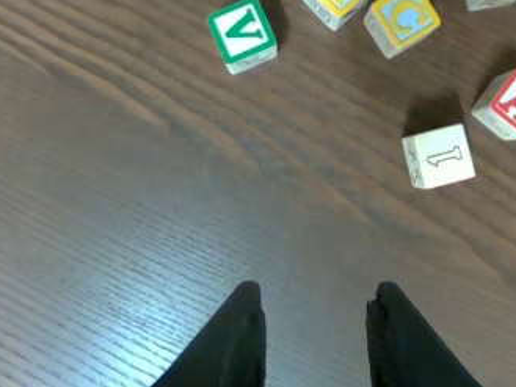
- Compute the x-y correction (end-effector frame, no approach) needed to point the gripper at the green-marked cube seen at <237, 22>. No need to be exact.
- 4 centimeters left and 0 centimeters up
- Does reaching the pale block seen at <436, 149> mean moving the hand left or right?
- Right
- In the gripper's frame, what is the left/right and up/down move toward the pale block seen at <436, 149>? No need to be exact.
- 7 centimeters right and 6 centimeters down
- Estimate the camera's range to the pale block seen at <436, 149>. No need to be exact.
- Approx. 28 centimeters
